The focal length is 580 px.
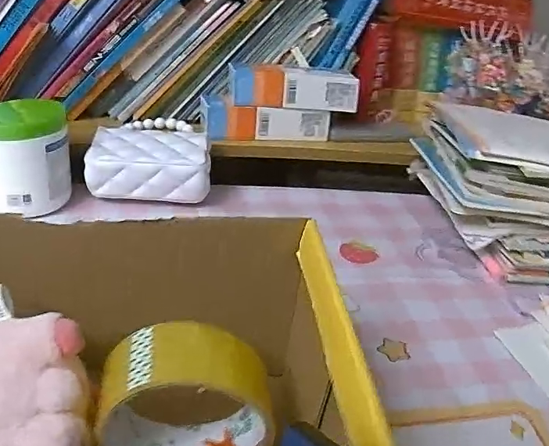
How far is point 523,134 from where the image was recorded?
0.555 m

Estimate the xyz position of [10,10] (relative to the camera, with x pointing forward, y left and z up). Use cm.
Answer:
(61.8, 30.0, 26.5)

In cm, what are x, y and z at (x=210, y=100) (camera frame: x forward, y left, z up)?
(68.2, 7.1, 14.5)

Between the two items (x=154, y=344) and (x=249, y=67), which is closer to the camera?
(x=154, y=344)

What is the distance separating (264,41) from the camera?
0.698 meters

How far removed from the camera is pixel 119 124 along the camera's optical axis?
0.699m

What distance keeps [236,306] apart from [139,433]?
0.318 feet

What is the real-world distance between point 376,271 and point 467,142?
5.89 inches

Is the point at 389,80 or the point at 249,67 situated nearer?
the point at 249,67

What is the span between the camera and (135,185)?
0.579 metres

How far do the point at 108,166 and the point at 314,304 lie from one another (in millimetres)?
342

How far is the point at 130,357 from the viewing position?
280mm

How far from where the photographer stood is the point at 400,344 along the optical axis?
1.463 feet

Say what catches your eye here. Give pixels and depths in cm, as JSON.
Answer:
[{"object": "pink plush pig", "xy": [27, 399], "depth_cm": 25.9}, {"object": "white quilted purse", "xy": [148, 163], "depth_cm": 57.4}, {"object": "green-lidded white tub", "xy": [23, 156], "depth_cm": 51.7}, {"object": "open cardboard box", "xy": [335, 312], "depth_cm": 26.7}, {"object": "bookshelf", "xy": [148, 30], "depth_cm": 66.3}]

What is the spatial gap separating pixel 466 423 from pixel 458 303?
150 millimetres

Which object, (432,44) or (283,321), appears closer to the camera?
(283,321)

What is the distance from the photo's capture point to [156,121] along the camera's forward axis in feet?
2.263

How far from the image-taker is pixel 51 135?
0.531 metres
